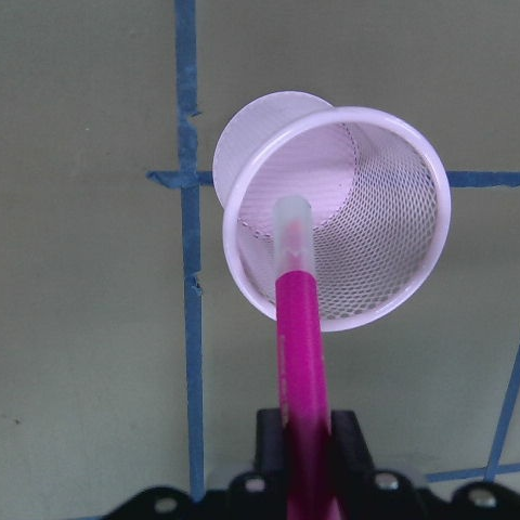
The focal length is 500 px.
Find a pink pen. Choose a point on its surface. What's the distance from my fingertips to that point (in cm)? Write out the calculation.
Where the fingertips would meet: pixel (305, 441), depth ≈ 16.0 cm
Pink pen: pixel (301, 354), depth ≈ 16.5 cm
Forward = object depth − fingertip depth = 16.5 − 16.0 = 0.5 cm
Right of the fingertips ≈ -0.1 cm
Down from the fingertips ≈ -2.7 cm
Straight-line distance = √(forward² + right² + down²) = √(0.5² + (-0.1)² + (-2.7)²) = 2.7 cm
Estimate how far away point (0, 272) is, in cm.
27.4
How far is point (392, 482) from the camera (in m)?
0.112
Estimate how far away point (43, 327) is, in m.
0.292
